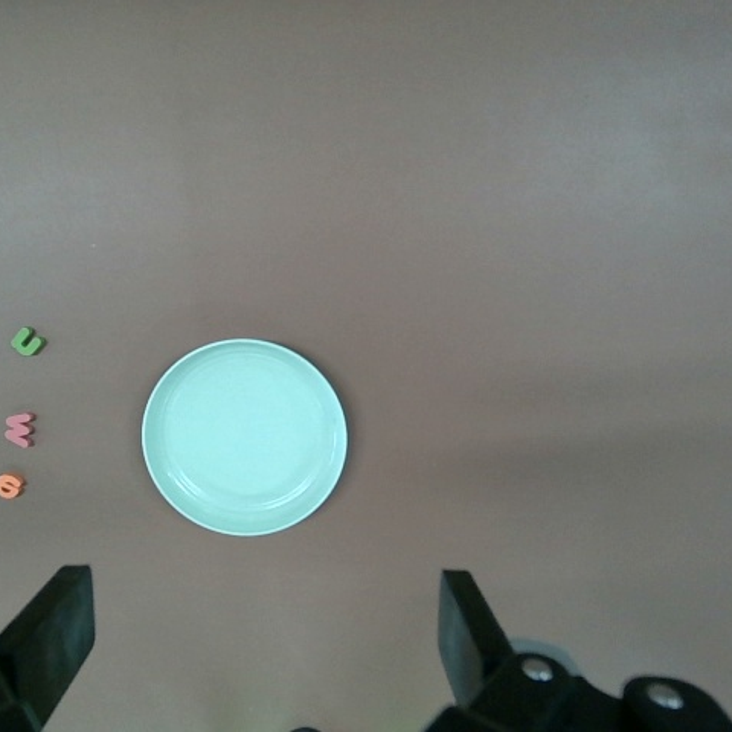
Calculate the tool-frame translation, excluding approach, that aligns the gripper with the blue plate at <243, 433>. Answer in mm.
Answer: Left 52 millimetres / down 55 millimetres.
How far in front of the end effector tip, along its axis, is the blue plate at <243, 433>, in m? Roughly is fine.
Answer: 0.43 metres.
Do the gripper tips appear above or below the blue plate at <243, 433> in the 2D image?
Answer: Below.
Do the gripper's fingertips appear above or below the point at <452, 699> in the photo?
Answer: Above.
